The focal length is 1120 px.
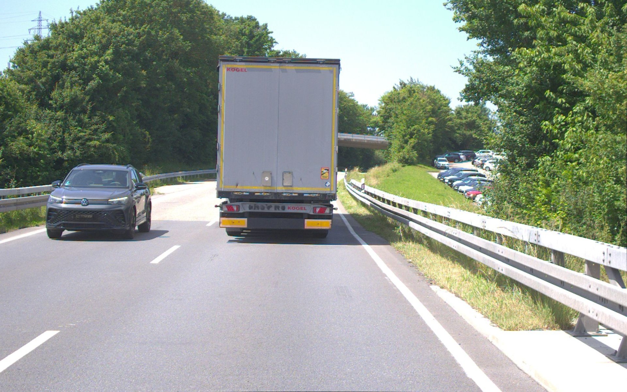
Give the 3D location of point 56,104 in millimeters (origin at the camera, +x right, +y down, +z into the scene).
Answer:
(-16237, -5555, 71271)

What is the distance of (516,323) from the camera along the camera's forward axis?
10.2 m

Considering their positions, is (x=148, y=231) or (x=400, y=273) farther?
(x=148, y=231)

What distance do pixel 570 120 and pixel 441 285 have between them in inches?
496

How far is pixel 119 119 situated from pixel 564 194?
51820 mm

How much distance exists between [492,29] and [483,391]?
23244mm

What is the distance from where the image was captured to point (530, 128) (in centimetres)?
2831

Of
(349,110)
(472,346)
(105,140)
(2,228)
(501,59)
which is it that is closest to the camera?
(472,346)

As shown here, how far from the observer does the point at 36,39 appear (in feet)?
248

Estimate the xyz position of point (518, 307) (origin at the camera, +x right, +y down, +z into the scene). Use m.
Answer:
(2.10, 1.16, 11.32)

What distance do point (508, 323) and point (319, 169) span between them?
12833mm

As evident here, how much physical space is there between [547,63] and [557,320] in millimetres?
17304

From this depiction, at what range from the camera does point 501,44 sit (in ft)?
104

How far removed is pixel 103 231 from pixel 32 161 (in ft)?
131

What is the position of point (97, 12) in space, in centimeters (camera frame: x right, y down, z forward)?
(-1456, -1217, 7624)

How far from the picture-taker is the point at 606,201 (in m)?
22.2

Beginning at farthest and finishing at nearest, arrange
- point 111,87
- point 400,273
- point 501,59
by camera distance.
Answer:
point 111,87 → point 501,59 → point 400,273

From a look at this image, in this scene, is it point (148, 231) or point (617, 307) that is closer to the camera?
point (617, 307)

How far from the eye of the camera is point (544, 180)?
27431 mm

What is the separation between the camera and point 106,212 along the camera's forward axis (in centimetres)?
2485

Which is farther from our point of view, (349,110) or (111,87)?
(111,87)

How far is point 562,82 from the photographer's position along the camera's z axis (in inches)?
1052

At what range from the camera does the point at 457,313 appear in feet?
39.6
